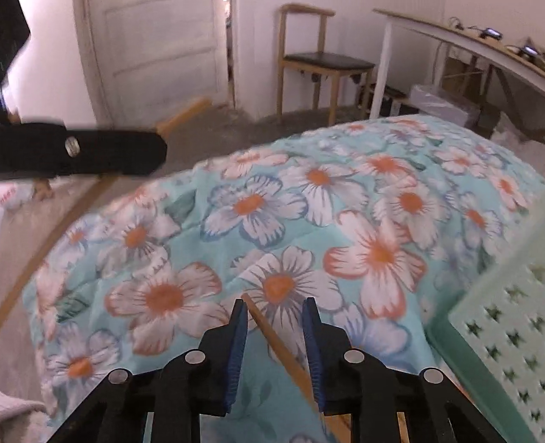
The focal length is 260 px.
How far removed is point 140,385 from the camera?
0.060 meters

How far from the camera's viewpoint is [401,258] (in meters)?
0.141

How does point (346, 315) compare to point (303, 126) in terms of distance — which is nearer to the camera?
point (346, 315)

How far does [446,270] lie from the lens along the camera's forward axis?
0.138 metres

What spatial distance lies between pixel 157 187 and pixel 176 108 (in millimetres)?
1505

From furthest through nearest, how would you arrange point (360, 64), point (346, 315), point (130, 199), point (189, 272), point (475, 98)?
point (475, 98), point (360, 64), point (130, 199), point (189, 272), point (346, 315)

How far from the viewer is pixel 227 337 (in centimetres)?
8.7

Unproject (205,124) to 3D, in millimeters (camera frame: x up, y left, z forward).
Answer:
(553, 378, 1371)

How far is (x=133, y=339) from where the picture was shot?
11.3cm

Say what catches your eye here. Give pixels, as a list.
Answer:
- green basket [538, 348]

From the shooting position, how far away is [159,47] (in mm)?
1123

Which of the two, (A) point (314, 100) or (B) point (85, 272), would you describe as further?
(A) point (314, 100)

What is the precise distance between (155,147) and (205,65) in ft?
5.245

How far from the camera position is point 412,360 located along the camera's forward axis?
0.101 m

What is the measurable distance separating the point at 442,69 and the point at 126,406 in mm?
1712

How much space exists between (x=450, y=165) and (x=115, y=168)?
0.896ft

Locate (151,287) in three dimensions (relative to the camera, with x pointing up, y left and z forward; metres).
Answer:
(-0.037, 0.070, 0.136)

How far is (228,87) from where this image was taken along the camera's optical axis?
149.6 cm
